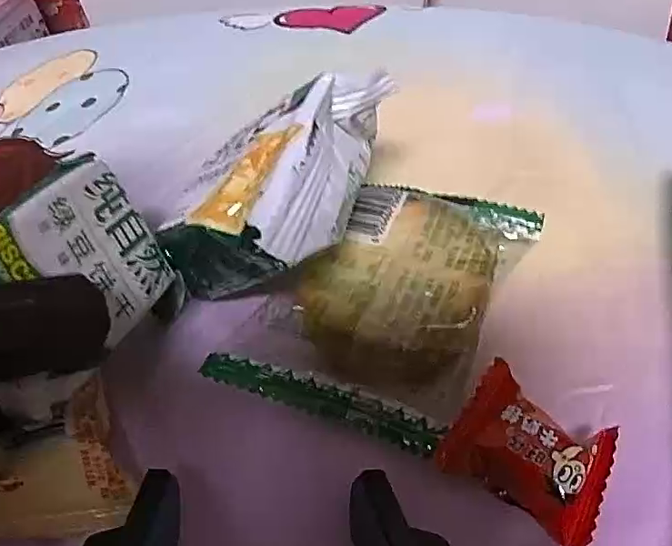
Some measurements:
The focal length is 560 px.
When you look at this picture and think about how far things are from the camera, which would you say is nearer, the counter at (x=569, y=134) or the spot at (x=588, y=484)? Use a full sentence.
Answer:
Looking at the counter at (x=569, y=134) and the spot at (x=588, y=484), what sits nearer the lens is the spot at (x=588, y=484).
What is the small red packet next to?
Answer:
It is next to a clear packet with green edges.
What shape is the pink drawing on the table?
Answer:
It is heart-shaped.
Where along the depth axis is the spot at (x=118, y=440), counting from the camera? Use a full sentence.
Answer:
The spot at (x=118, y=440) appears at a camera distance of 131 mm.
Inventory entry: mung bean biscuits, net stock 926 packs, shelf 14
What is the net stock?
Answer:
926 packs
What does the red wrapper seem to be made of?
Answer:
Thin, shiny plastic
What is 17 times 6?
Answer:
102
